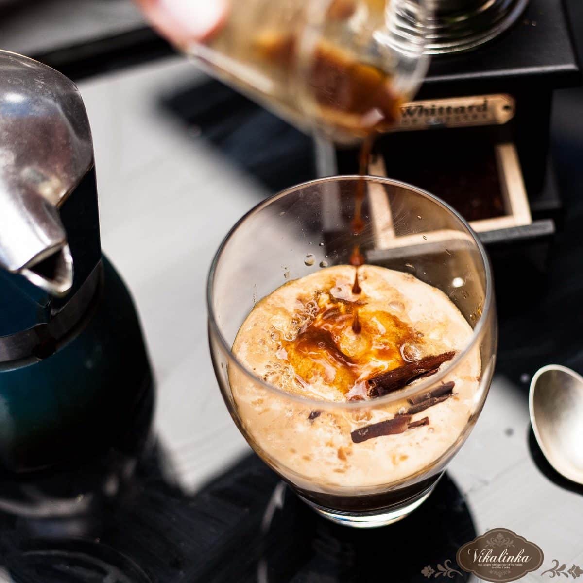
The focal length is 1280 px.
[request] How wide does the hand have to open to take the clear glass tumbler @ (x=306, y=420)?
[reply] 8.1 cm
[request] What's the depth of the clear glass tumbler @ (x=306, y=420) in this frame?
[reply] 33.7 cm
